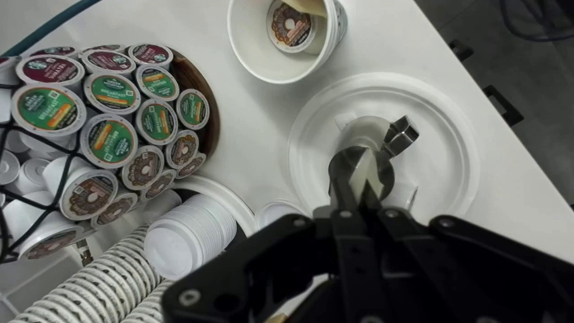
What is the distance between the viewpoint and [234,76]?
43.2cm

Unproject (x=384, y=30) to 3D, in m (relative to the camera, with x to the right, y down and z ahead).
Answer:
(0.101, -0.141, 0.351)

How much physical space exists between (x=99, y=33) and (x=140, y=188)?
28.3 cm

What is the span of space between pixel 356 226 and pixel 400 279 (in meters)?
0.027

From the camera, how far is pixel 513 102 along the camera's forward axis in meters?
1.050

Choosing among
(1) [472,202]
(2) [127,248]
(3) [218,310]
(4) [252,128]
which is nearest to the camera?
(3) [218,310]

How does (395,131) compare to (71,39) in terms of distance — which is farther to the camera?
(71,39)

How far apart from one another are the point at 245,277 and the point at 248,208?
0.413 m

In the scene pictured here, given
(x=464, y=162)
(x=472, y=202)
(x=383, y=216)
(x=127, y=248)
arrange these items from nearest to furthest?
(x=383, y=216)
(x=464, y=162)
(x=472, y=202)
(x=127, y=248)

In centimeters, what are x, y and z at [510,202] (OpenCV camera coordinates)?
(24.8, 4.5, 36.9)

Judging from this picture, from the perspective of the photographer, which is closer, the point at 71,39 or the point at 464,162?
the point at 464,162

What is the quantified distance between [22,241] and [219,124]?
10.28 inches

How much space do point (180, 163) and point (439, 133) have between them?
0.997 feet

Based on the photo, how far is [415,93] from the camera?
349 millimetres

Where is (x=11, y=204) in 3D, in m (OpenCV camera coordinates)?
(-0.218, 0.033, 0.258)

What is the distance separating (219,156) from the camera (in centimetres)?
48.9

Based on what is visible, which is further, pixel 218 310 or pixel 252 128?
pixel 252 128

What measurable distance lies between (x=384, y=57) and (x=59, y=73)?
31.9cm

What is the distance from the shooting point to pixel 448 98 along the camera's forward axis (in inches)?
13.44

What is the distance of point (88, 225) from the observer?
1.031 ft

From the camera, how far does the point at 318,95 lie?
39.1 centimetres

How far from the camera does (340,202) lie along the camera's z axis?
0.141 metres

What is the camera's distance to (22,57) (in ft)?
0.969
